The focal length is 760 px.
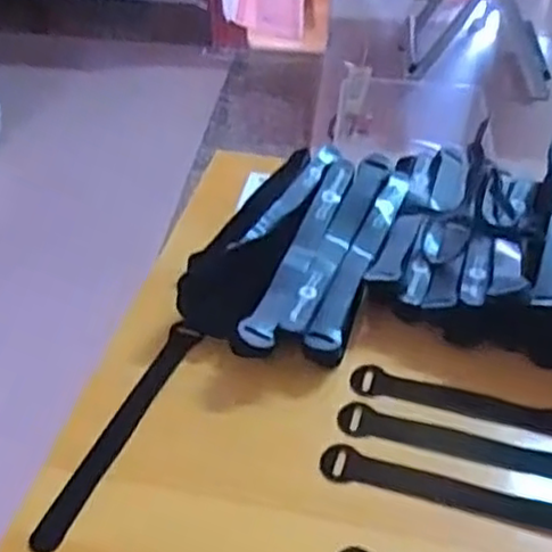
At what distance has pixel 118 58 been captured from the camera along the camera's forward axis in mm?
1869

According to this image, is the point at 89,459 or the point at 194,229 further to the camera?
the point at 194,229

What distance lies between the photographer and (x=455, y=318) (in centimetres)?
57.5

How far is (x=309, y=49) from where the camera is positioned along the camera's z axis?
6.553 feet

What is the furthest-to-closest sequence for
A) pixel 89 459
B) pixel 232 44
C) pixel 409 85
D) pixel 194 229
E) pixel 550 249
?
1. pixel 232 44
2. pixel 409 85
3. pixel 194 229
4. pixel 550 249
5. pixel 89 459

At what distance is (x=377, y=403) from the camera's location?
528 millimetres

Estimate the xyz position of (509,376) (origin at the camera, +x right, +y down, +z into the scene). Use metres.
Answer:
(0.170, 0.073, 0.551)

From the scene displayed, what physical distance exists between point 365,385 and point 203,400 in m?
0.12

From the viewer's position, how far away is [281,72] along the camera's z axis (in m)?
1.97

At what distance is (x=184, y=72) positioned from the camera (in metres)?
1.90

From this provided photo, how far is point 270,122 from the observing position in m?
1.76

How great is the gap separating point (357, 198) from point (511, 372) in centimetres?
18.1

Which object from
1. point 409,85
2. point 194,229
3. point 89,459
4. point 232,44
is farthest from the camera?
point 232,44

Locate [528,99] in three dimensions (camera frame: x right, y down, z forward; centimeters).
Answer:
(65.4, -45.6, 193.8)

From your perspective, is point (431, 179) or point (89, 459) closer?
point (89, 459)

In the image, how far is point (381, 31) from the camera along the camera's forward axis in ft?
6.81

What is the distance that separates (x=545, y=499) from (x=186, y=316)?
0.922 ft

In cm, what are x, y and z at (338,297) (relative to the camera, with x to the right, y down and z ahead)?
(4.6, 1.6, 55.8)

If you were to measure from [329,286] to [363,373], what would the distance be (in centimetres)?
6.9

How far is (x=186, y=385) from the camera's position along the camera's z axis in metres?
0.55

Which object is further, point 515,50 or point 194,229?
point 515,50

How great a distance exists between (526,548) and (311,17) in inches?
67.03

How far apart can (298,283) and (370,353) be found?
0.07 metres
